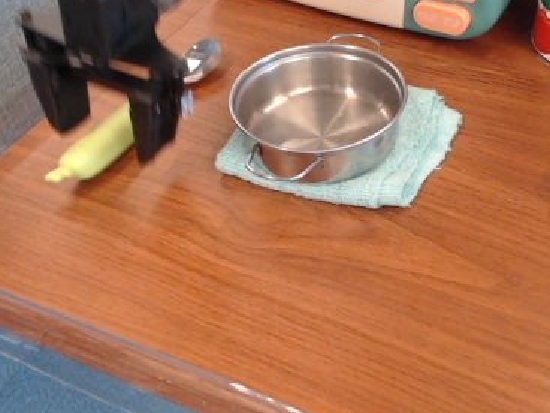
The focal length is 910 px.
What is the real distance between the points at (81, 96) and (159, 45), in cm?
7.7
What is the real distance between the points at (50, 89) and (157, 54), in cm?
7.0
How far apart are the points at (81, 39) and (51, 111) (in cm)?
6.2
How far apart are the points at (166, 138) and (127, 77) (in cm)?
4.5
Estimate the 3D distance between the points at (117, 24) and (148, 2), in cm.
2.8
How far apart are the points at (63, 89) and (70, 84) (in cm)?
0.6
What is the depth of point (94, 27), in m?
0.451
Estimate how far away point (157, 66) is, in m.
0.459
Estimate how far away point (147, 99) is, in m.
0.466
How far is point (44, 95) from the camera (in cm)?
49.6
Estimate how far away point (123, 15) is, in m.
0.459
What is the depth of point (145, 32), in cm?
47.9
